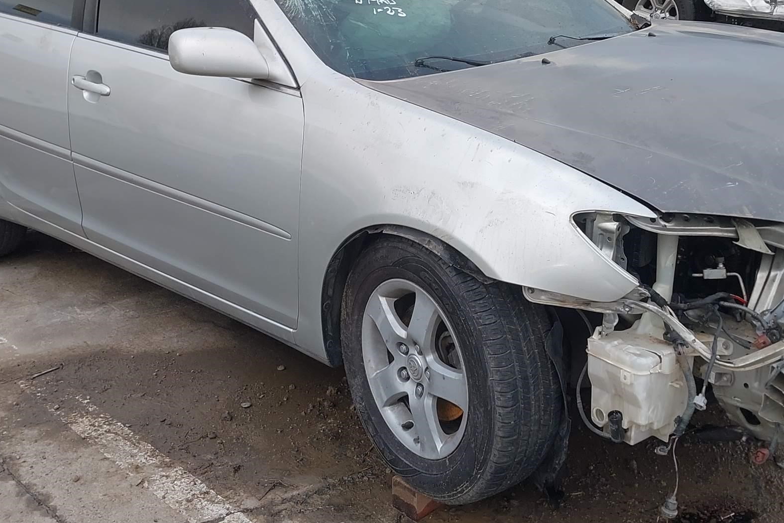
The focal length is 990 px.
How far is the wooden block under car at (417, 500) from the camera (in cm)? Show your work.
Edges: (392, 477), (439, 507)
Actual size ≈ 16.6 cm
Size in pixels = √((439 − 392)² + (507 − 477)²) = 56 px
Depth = focal length × actual size / size in pixels = 990 × 16.6 / 56 = 293.5 cm
